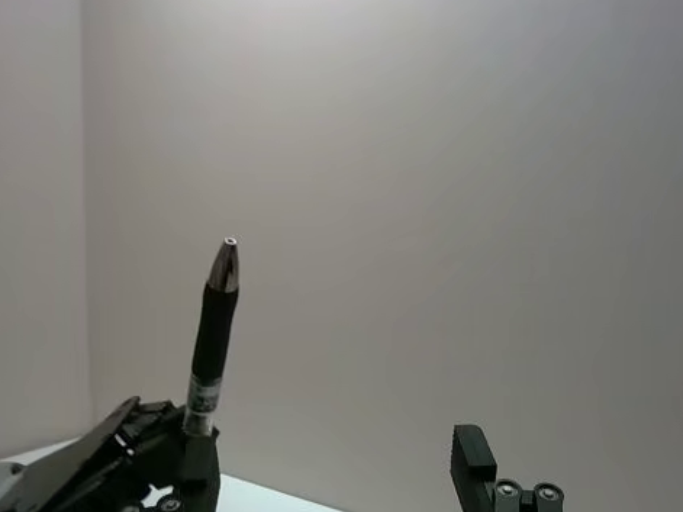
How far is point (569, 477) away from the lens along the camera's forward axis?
55.1 cm

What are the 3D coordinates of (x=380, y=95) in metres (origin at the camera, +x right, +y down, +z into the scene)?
(0.043, -0.179, 0.645)

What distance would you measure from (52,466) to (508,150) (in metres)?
0.478

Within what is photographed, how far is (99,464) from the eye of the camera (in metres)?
0.261

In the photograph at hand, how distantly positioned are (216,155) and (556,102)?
43.7 centimetres

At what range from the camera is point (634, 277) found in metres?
0.515

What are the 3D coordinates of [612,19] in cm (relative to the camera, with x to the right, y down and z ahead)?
(23.9, -20.8, 51.7)

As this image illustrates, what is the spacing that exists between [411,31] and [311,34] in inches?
5.14

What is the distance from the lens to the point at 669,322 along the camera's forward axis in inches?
19.72

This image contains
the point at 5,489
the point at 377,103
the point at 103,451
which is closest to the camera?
the point at 103,451

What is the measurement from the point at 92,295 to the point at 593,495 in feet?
2.613

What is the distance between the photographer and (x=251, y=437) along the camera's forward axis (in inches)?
30.62

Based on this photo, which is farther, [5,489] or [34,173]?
[34,173]

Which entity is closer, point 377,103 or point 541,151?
point 541,151

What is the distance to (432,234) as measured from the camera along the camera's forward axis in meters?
0.622

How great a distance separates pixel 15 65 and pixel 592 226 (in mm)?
794

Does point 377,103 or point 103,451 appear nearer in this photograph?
point 103,451

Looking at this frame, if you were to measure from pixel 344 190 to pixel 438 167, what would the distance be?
12.0 cm

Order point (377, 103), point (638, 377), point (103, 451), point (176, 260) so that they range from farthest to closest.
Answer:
point (176, 260) > point (377, 103) > point (638, 377) > point (103, 451)

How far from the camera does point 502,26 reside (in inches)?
22.45

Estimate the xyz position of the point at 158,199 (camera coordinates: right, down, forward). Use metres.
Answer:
(-0.274, -0.085, 0.852)

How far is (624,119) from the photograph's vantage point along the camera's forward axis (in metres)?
0.516

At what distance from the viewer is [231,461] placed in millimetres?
801
